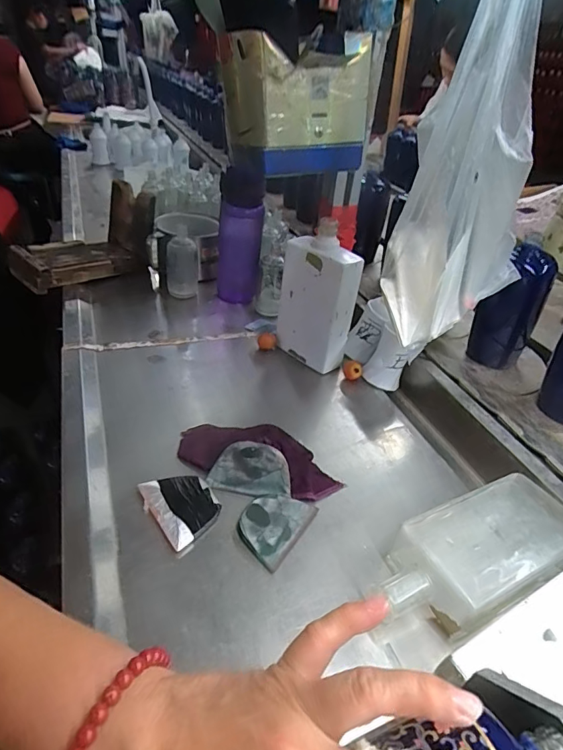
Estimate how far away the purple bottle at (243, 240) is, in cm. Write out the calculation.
Endpoints: (245, 158), (240, 305)
Real size ≈ 25.5 cm
Apparent size = sqrt((245 - 240)^2 + (305 - 158)^2) = 147 px
Focal length ≈ 460 px
Distance = focal length * real size / apparent size = 460 * 25.5 / 147 = 79.8 cm
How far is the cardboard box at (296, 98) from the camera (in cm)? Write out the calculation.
Endpoints: (224, 103), (368, 103)
Real size ≈ 17.2 cm
Apparent size = 368 - 224 = 144 px
Distance = focal length * real size / apparent size = 460 * 17.2 / 144 = 54.9 cm
